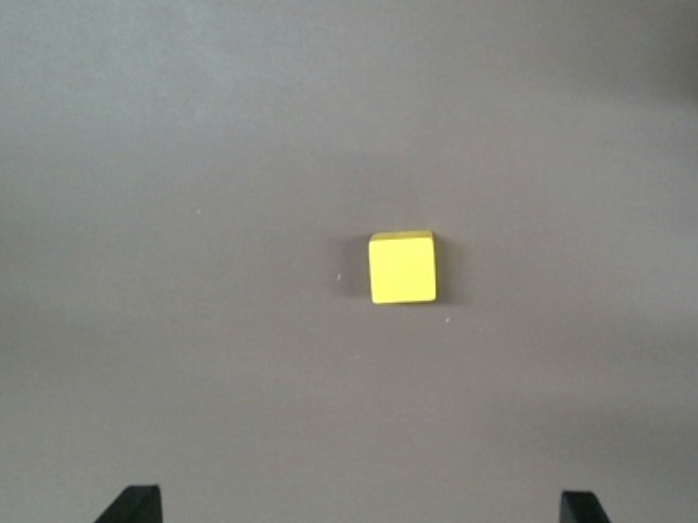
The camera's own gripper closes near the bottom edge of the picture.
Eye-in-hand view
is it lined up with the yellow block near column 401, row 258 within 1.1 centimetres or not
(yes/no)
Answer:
No.
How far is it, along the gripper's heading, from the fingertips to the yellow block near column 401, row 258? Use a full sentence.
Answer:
The approach depth from the fingertips to the yellow block near column 401, row 258 is about 14.0 inches.
